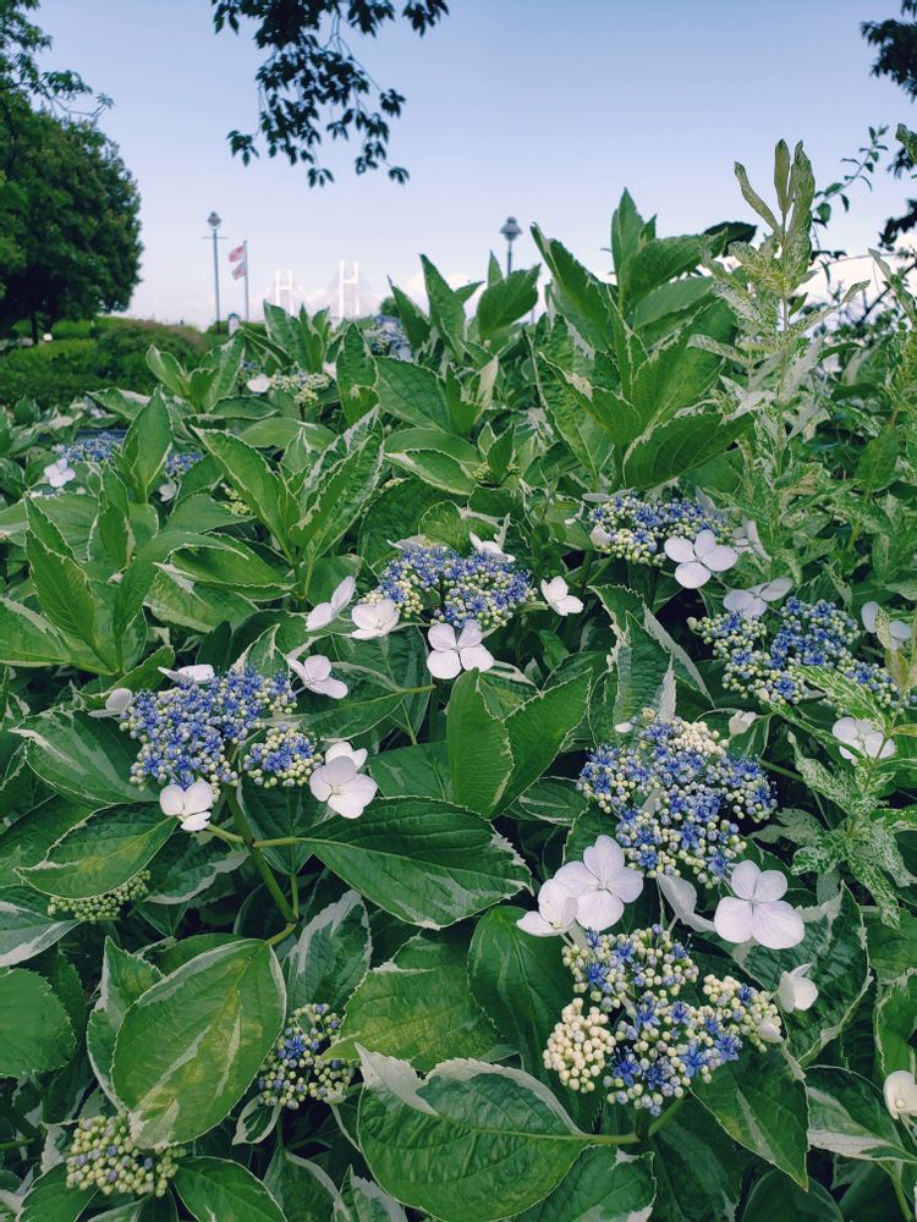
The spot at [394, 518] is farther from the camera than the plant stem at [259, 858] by 206 mm.
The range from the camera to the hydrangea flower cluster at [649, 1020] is 533 mm.
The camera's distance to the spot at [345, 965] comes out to 611 mm.
